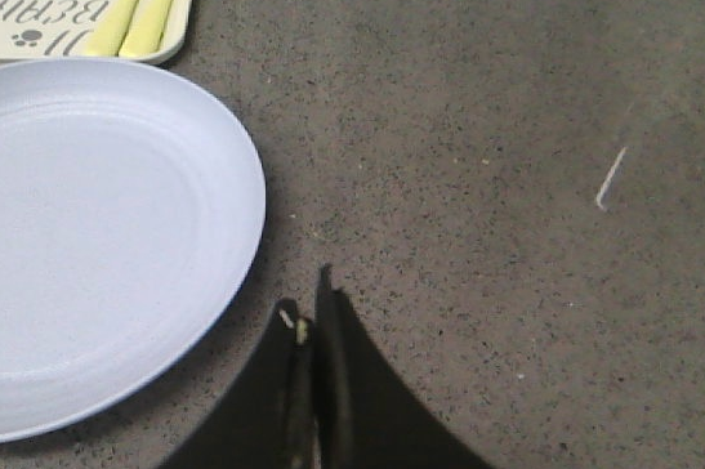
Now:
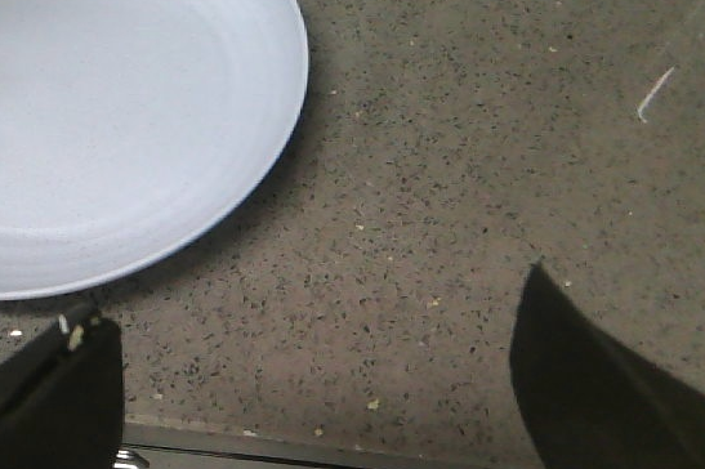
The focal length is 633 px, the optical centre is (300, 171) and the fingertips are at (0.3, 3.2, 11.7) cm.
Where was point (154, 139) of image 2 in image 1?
[129, 276]
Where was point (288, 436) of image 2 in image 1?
out of view
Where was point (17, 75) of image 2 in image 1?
[1, 229]
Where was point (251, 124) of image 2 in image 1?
[218, 253]
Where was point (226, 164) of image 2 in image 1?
[196, 292]
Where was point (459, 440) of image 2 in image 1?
out of view
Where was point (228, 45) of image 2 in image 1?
[194, 183]
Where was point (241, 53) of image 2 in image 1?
[206, 188]
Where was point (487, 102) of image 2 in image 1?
[432, 213]
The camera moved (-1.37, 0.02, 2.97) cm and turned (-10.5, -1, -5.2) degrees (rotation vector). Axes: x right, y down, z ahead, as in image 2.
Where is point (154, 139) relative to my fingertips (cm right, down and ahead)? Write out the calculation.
In image 1: (129, 276)
Lens distortion: small, but there's too little parallax to triangulate reliably
Depth by eye ≈ 28.5 cm
Right of the camera = (x - centre x) × depth / focal length = (154 - 300) × 28.5 / 633 = -6.6 cm
Down from the camera = (y - centre y) × depth / focal length = (139 - 171) × 28.5 / 633 = -1.4 cm
From the fingertips = (right, down, depth) - fingertips = (-6.6, -1.4, 28.5) - (0.3, 3.2, 11.7) = (-6.9, -4.6, 16.8) cm
Would the fingertips close on that exact spot? no
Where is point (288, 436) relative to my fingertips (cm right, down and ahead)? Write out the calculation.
In image 1: out of view, so can't triangulate
Depth by eye ≈ 22.6 cm
Right of the camera = (x - centre x) × depth / focal length = (288 - 300) × 22.6 / 633 = -0.4 cm
Down from the camera = (y - centre y) × depth / focal length = (436 - 171) × 22.6 / 633 = 9.5 cm
From the fingertips = (right, down, depth) - fingertips = (-0.4, 9.5, 22.6) - (0.3, 3.2, 11.7) = (-0.7, 6.3, 10.9) cm
Would the fingertips close on that exact spot? no
